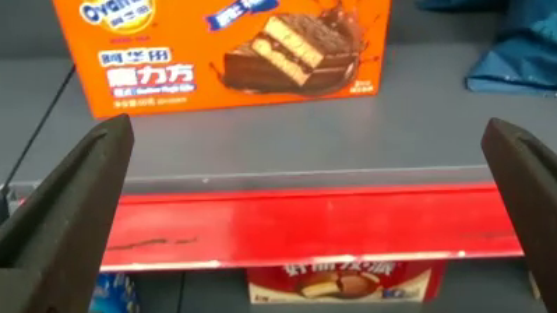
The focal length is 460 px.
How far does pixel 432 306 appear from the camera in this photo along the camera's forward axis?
690 millimetres

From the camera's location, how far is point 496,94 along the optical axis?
0.323 m

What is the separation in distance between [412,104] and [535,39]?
9.3 centimetres

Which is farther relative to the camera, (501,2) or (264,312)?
(264,312)

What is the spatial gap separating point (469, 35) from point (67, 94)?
32.8 centimetres

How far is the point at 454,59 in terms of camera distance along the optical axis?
0.360m

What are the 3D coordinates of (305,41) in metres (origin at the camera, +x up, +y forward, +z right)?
(0.074, 0.291, 0.017)

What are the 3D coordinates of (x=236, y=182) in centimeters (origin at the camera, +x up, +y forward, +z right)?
(-1.5, 26.5, -2.4)

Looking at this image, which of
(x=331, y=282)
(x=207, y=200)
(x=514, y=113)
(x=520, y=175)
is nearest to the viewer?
(x=520, y=175)

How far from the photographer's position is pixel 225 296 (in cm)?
70.6

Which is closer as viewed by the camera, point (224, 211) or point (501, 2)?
point (224, 211)

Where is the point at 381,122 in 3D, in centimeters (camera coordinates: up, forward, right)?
(2.3, 30.2, 6.9)

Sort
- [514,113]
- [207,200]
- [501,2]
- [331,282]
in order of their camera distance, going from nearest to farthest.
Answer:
[207,200] → [514,113] → [501,2] → [331,282]

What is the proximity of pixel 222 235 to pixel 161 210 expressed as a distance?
0.038 metres

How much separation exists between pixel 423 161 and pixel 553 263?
0.180m

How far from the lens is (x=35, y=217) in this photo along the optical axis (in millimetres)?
85

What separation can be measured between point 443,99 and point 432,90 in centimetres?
1.3

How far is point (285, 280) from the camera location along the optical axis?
0.670 m

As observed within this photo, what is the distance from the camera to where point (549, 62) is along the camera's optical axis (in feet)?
0.990

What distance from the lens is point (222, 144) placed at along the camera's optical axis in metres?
0.289

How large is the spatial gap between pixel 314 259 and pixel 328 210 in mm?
31

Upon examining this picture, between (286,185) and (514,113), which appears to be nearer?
(286,185)

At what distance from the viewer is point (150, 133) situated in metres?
0.299
